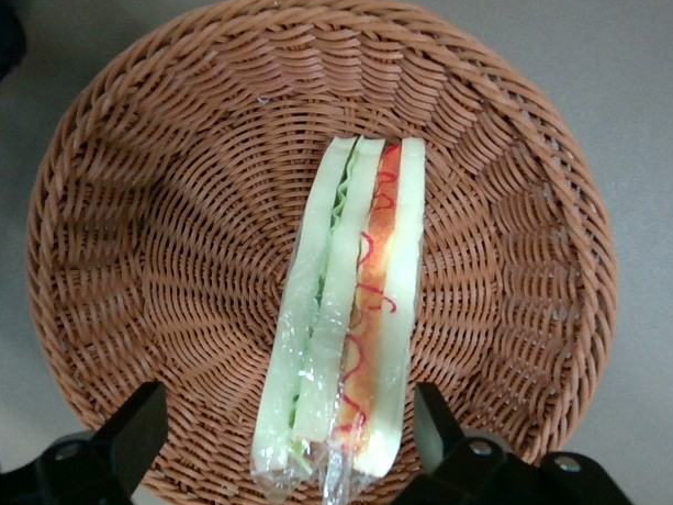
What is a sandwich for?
Eating as a meal or snack
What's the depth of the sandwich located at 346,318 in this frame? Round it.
Roughly 16 cm.
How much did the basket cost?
I can't tell the basket's price from a photo.
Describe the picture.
A plastic-wrapped sandwich with a green leafy layer and an orange filling with red squiggles lies in a round brown wicker basket on a grey surface, with black gripper jaws at the bottom.
